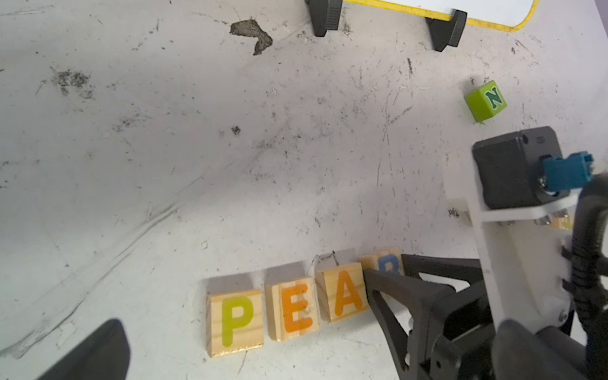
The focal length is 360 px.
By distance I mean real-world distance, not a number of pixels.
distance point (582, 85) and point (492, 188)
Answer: around 435 millimeters
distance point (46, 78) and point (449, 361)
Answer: around 250 millimeters
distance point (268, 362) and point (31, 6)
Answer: around 245 millimeters
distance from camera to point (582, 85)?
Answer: around 465 millimeters
